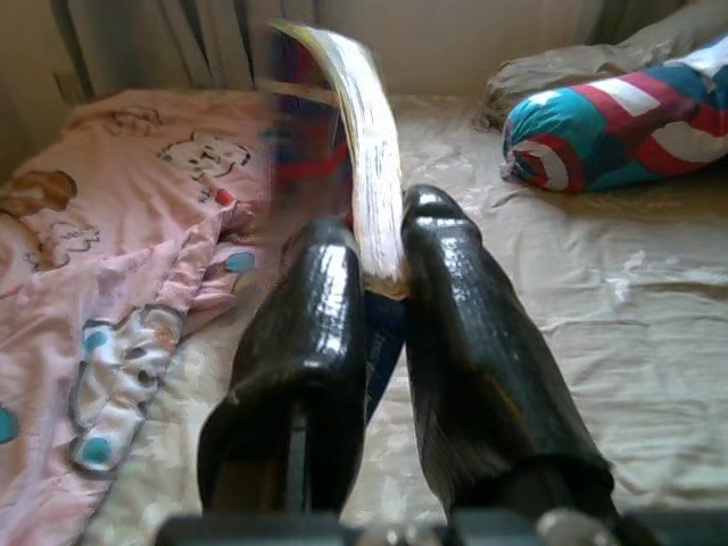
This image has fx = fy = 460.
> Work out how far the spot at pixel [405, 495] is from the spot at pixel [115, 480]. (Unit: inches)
10.8in
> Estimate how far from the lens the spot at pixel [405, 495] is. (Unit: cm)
43.2cm
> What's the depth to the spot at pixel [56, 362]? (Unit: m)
0.468m
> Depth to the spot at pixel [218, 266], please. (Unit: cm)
62.3cm
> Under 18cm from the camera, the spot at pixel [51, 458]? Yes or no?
no
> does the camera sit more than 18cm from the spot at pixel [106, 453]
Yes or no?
yes
